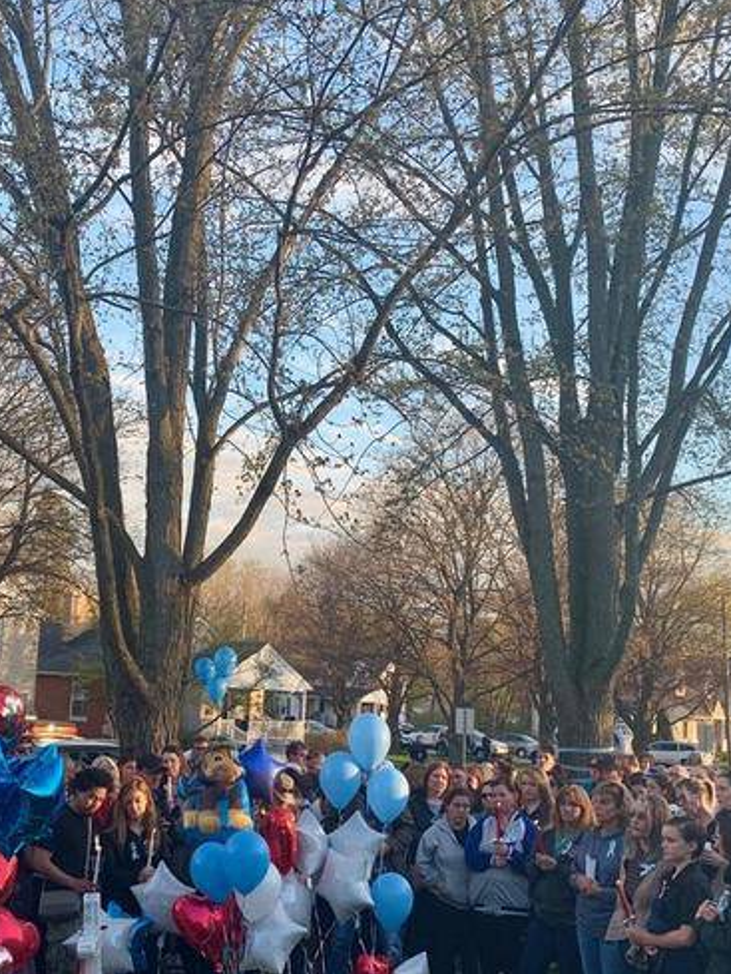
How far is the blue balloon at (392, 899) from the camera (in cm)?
762.9
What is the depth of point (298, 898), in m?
7.367
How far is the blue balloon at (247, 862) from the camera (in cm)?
661.3
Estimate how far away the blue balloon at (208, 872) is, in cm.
668.0
